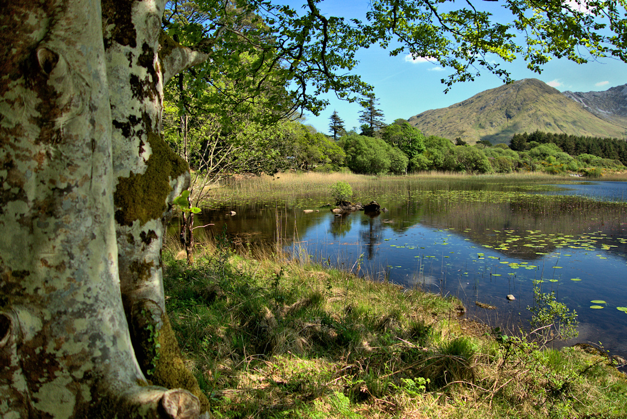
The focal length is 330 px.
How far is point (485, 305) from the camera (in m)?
5.949
